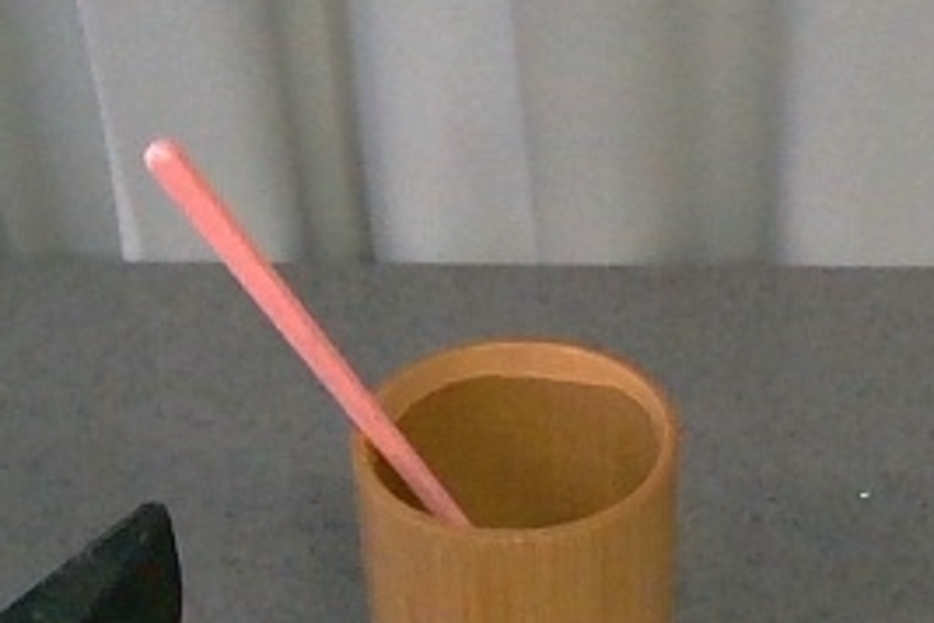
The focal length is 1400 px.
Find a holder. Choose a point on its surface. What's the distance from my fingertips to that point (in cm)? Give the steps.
Where the fingertips would meet: at (719, 548), depth ≈ 10.0 cm
Holder: at (519, 614), depth ≈ 32.1 cm
Ahead = object depth - fingertip depth = 32.1 - 10.0 = 22.1 cm
Right of the fingertips ≈ -2.9 cm
Down from the fingertips ≈ 6.5 cm
Straight-line distance = √(ahead² + right² + down²) = √(22.1² + (-2.9)² + 6.5²) = 23.2 cm
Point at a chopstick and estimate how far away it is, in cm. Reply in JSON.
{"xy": [295, 323], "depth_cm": 32.1}
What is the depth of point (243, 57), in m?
0.62
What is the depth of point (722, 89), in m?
0.65
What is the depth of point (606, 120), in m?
0.63
